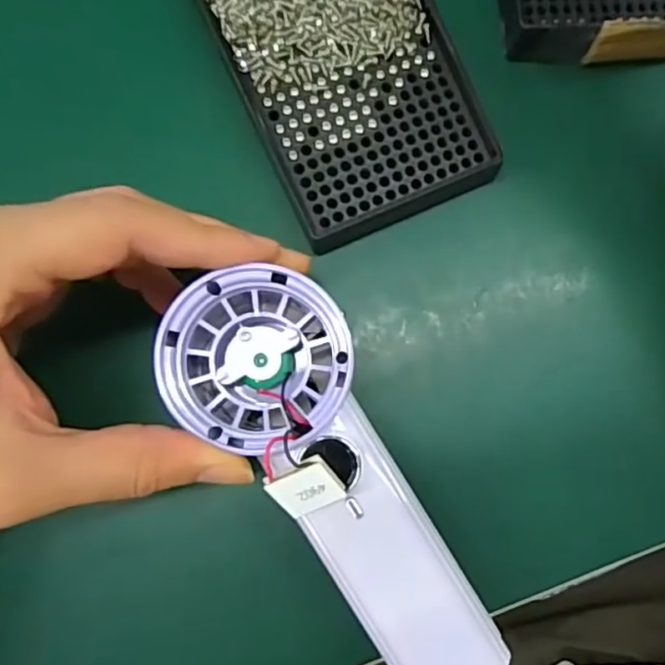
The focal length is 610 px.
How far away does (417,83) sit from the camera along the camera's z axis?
0.26 metres

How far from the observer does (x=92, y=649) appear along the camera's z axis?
26.0 centimetres

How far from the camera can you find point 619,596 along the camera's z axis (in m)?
0.38

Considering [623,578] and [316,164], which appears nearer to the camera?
[316,164]

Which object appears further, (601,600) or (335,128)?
(601,600)

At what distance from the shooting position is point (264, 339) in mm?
219

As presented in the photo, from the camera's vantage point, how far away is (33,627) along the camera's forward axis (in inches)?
10.02

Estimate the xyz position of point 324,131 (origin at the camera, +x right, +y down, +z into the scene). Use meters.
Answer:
(0.001, -0.082, 0.261)

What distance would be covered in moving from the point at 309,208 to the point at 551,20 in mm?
137

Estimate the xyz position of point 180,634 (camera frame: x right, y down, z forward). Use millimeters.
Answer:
(-61, 130, 270)

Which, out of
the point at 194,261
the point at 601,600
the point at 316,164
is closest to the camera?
the point at 194,261

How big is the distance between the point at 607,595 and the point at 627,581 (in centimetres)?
1.7

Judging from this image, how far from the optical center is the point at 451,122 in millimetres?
261

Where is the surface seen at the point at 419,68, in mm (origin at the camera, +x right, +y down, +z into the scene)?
(40, -111, 263)

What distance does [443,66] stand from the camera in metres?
0.26

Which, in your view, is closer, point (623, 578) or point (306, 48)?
point (306, 48)

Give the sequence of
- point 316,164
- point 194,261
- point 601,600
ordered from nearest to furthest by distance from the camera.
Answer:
point 194,261, point 316,164, point 601,600

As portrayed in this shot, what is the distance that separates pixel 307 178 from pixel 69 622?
0.657ft

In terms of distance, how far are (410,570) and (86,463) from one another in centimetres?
11.4

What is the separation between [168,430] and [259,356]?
38 millimetres

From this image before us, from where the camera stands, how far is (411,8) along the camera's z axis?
262 millimetres

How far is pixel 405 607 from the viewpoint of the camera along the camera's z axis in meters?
0.22
